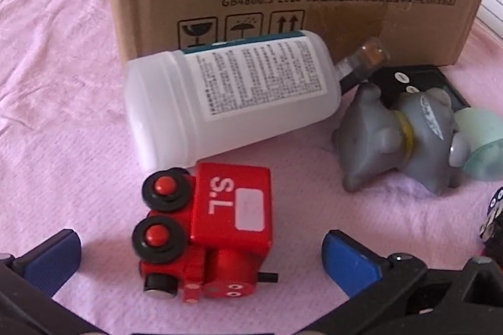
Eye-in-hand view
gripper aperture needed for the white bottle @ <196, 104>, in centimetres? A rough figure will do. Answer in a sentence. The width across the white bottle @ <196, 104> works out to 4 cm.
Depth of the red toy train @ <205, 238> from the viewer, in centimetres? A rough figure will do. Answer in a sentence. The red toy train @ <205, 238> has a depth from the camera of 12 cm.
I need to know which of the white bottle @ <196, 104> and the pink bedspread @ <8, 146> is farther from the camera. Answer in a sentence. When the white bottle @ <196, 104> and the pink bedspread @ <8, 146> are compared by camera distance, the farther is the pink bedspread.
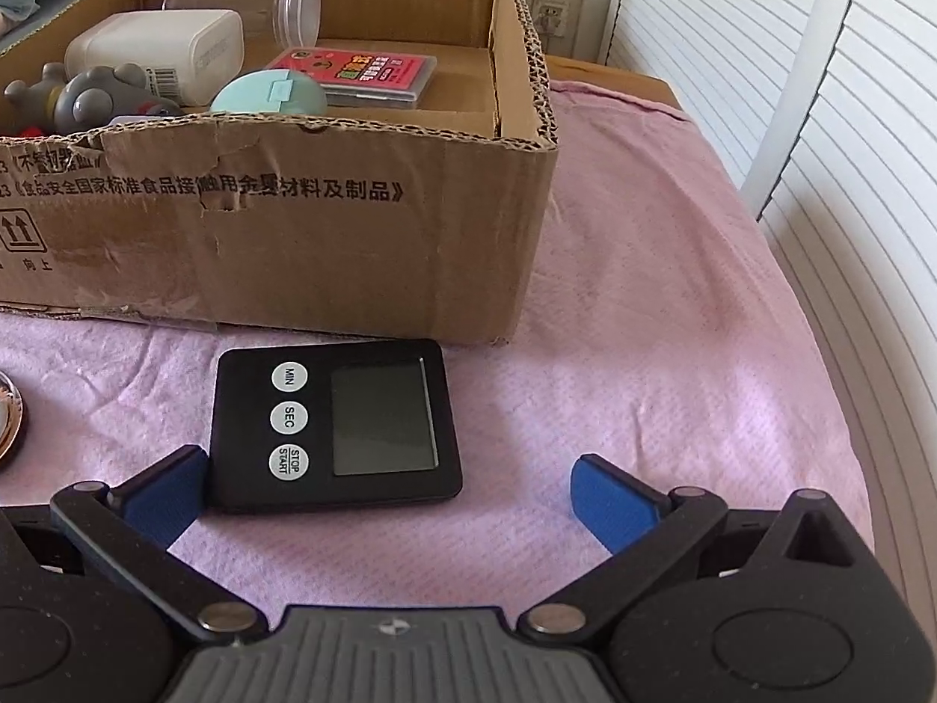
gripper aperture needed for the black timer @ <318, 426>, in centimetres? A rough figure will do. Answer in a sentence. The width across the black timer @ <318, 426> works out to 7 cm.
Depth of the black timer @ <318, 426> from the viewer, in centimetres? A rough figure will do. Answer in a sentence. The black timer @ <318, 426> has a depth from the camera of 15 cm.
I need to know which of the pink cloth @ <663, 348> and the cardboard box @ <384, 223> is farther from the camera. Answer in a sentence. When the pink cloth @ <663, 348> and the cardboard box @ <384, 223> are compared by camera distance, the farther is the pink cloth.
